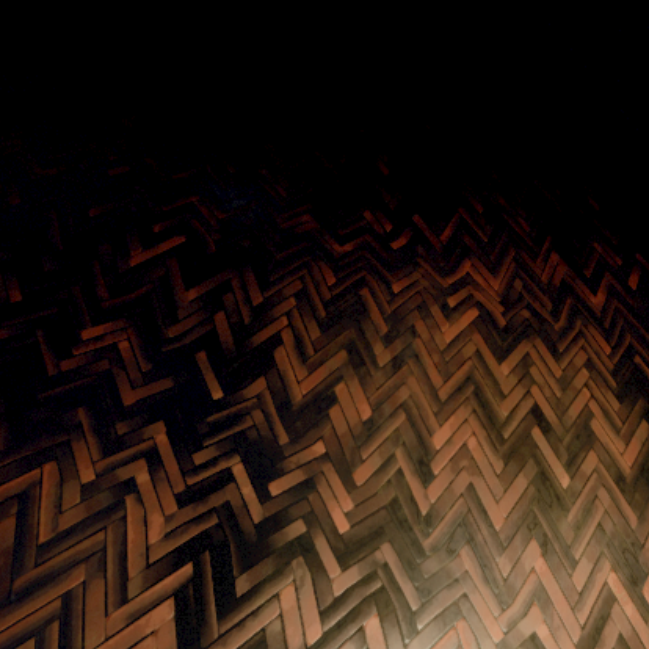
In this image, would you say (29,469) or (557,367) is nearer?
(29,469)

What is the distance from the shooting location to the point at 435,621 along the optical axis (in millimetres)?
2893

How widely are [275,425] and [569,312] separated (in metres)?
2.90

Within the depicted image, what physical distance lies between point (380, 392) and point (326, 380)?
1.30ft

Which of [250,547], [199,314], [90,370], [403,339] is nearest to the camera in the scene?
[250,547]

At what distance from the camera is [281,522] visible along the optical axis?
3.03 metres

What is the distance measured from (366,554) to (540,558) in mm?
1144

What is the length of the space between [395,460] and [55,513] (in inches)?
78.9

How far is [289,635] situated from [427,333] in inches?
89.0

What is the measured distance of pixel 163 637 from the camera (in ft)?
8.61

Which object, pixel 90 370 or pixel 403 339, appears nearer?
pixel 90 370

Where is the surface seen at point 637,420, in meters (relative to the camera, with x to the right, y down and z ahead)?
(2.52, 0.78, 3.94)

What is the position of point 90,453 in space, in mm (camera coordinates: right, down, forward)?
(-1355, 754, 3035)

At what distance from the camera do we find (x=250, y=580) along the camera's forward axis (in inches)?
111

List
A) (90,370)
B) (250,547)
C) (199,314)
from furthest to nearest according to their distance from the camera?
(199,314) > (90,370) > (250,547)

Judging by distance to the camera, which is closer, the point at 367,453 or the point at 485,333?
the point at 367,453

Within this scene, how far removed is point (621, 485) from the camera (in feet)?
11.8

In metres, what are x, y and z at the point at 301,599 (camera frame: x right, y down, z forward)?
(-0.11, 1.51, 2.83)

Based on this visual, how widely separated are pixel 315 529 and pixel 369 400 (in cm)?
94

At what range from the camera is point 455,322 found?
163 inches

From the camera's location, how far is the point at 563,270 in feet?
15.6

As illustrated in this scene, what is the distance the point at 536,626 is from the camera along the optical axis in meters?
2.98

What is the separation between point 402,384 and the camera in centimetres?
370
